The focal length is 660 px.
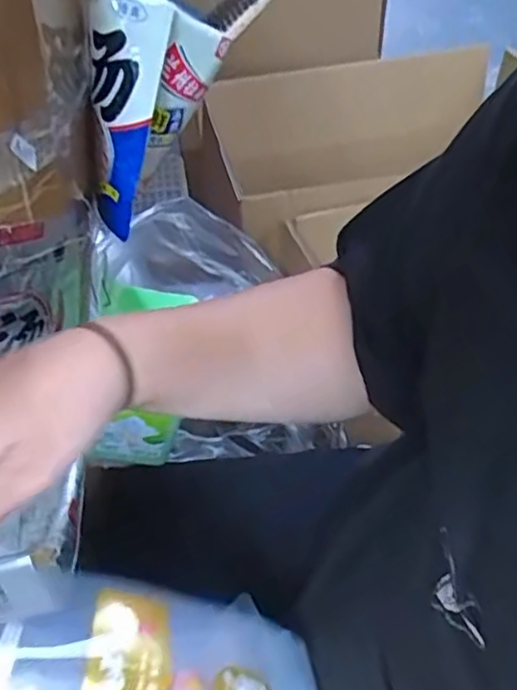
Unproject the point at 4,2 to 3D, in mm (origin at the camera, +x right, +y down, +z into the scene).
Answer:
(-143, -192, 396)

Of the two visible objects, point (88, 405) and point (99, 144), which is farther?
point (99, 144)

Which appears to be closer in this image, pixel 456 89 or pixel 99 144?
pixel 99 144

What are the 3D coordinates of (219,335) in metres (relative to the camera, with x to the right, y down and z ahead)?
(-0.022, -0.005, 0.383)

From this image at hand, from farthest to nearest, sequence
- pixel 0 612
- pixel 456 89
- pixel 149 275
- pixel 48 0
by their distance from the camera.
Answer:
pixel 456 89 → pixel 149 275 → pixel 48 0 → pixel 0 612

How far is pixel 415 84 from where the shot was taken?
126.1 centimetres

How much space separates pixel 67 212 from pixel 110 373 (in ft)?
0.605

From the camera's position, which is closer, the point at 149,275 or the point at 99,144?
the point at 99,144

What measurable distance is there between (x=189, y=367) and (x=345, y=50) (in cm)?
154.4

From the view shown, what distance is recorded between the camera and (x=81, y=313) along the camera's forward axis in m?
0.521

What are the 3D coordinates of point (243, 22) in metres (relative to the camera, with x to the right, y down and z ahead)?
(-0.010, -0.227, 0.496)

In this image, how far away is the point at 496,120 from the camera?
1.009ft

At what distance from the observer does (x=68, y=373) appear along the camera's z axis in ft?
1.066

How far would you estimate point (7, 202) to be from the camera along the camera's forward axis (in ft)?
1.362

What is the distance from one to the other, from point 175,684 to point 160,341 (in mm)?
177

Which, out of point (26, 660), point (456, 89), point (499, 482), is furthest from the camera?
point (456, 89)

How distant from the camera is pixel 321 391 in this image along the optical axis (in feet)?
1.395

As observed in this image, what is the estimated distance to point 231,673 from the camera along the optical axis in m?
0.325

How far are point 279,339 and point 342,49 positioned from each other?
4.890ft

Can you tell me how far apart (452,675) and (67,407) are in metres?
0.217

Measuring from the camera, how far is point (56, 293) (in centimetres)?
48.2

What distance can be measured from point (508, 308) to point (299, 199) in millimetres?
691

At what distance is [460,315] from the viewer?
0.312m
